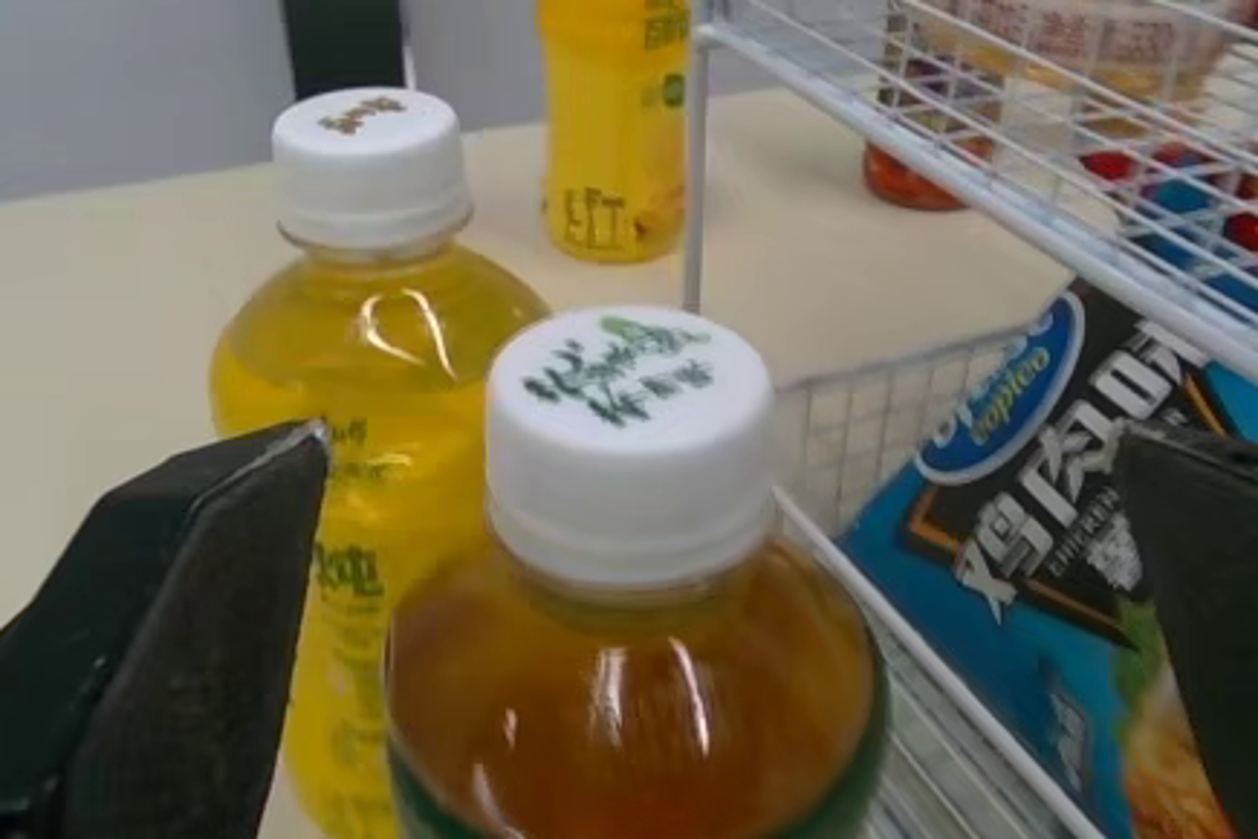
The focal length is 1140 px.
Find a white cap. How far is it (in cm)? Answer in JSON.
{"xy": [631, 470], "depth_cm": 10.8}
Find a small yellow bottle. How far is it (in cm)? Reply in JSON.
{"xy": [637, 692], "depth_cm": 12.3}
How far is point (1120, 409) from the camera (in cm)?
22.5
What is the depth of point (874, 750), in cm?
13.4
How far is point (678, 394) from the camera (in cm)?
11.5
